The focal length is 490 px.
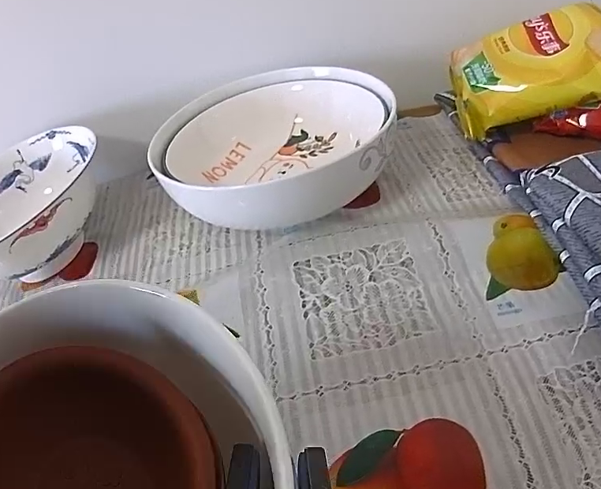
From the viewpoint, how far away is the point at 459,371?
25.4 centimetres

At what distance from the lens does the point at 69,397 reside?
11.6 cm

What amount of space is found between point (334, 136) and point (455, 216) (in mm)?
136

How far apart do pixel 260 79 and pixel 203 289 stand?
22.0 cm

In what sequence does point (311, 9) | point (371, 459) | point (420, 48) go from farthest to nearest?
1. point (420, 48)
2. point (311, 9)
3. point (371, 459)

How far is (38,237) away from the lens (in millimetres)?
333

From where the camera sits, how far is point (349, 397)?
0.836 feet

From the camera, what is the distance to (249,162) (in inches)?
16.86

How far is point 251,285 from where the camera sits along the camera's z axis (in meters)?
0.324

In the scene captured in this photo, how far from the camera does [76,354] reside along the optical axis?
0.117 m

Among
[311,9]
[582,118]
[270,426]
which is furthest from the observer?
[311,9]

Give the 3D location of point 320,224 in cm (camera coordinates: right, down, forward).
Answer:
(1.5, -1.5, 36.6)

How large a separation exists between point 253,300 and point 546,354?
0.187 m

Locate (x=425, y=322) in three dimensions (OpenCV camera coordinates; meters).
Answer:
(0.075, 0.045, 0.283)

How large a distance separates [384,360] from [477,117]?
0.232 m

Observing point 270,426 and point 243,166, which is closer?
point 270,426

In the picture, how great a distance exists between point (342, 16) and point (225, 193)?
25.1 centimetres

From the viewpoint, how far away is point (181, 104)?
1.535ft

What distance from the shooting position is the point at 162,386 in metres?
0.115

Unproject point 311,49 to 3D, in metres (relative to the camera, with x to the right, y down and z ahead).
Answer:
(0.013, -0.195, 0.457)

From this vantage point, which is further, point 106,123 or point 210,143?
point 106,123

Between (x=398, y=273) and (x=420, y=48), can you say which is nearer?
(x=398, y=273)

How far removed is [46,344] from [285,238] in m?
0.244
